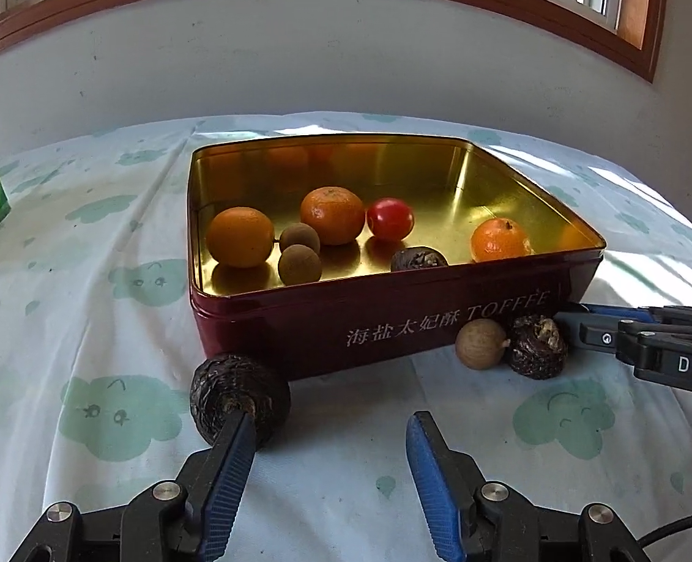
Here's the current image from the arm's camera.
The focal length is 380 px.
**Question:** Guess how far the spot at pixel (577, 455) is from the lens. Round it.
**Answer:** 14 cm.

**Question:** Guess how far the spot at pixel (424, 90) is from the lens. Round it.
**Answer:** 62 cm.

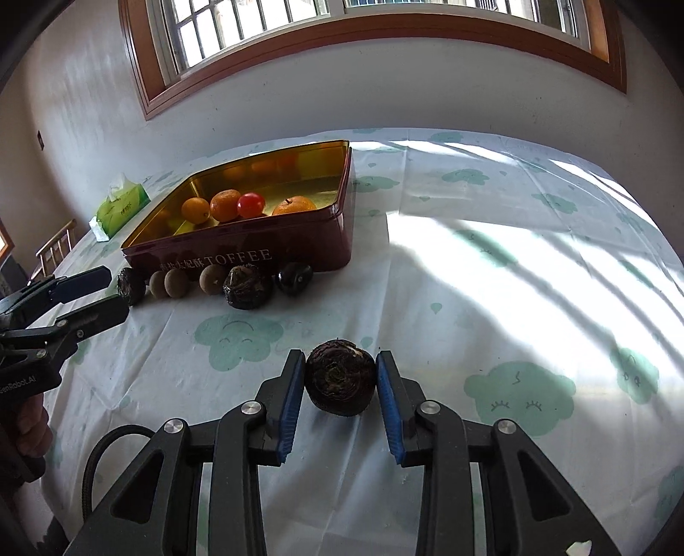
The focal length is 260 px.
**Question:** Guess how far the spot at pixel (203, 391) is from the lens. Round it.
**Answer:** 14 cm.

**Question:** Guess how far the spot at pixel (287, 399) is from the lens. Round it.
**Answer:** 8 cm.

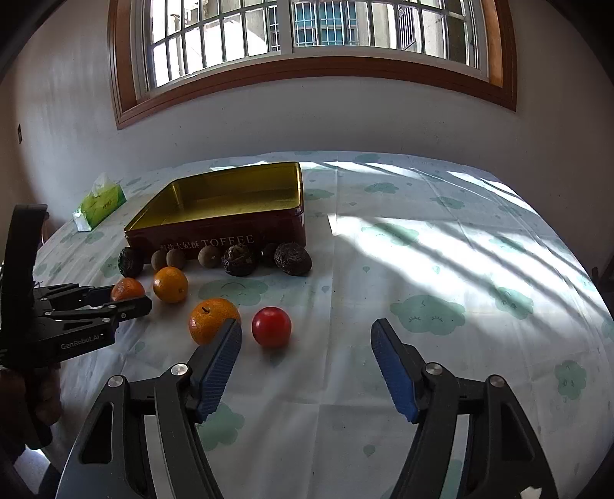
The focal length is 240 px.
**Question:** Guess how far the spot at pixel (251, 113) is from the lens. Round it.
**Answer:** 63 cm.

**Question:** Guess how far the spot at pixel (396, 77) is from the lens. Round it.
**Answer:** 48 cm.

